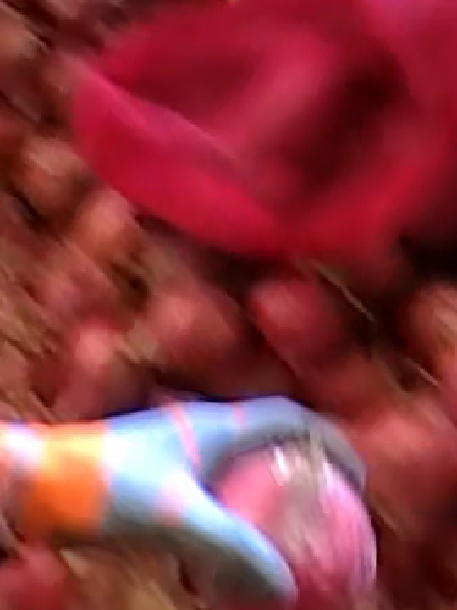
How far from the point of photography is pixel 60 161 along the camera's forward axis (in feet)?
2.766

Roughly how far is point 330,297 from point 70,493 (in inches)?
15.34

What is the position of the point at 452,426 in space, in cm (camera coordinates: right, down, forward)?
(15.3, 8.4, 66.1)

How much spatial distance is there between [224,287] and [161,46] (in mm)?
224

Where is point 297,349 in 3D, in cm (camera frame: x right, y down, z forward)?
(5.3, 3.6, 74.8)

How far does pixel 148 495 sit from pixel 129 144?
430 millimetres

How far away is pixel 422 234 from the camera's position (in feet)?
2.370

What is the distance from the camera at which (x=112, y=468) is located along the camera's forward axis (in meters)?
0.393

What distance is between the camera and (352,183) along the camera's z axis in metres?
0.737

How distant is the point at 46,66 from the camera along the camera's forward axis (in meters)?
0.837

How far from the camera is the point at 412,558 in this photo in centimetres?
66.0

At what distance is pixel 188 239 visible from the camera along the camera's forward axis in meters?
0.752

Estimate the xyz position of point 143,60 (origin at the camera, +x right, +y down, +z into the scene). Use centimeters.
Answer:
(-7.6, -21.4, 85.0)

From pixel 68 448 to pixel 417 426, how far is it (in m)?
0.324

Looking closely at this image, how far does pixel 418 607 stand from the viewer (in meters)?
0.665

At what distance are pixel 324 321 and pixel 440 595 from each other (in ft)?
0.717

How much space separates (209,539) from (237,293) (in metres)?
0.389

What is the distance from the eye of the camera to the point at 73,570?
0.664m
